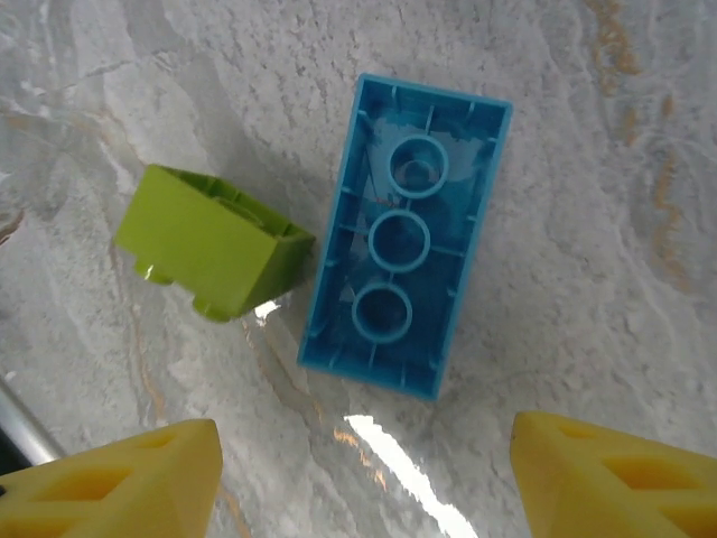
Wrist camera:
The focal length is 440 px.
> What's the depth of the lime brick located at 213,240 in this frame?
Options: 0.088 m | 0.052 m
0.088 m
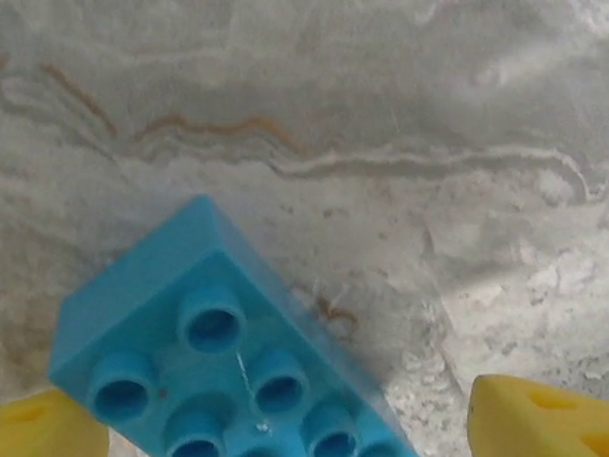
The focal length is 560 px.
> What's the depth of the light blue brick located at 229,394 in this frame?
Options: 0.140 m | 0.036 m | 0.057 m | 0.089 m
0.089 m
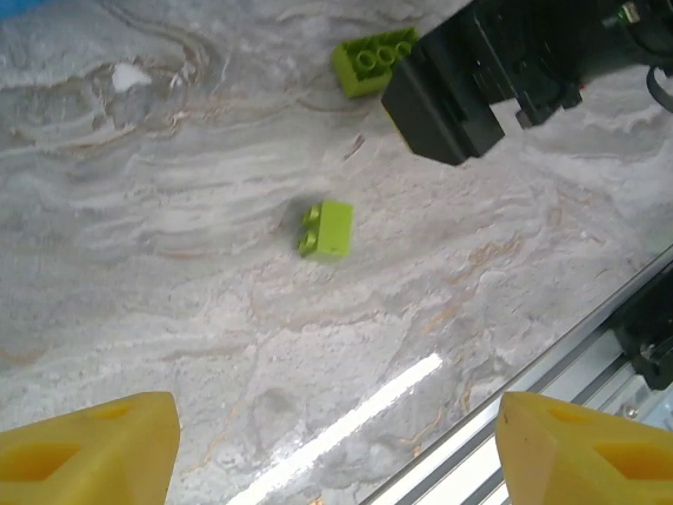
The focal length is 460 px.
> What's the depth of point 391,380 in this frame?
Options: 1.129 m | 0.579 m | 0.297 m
0.297 m
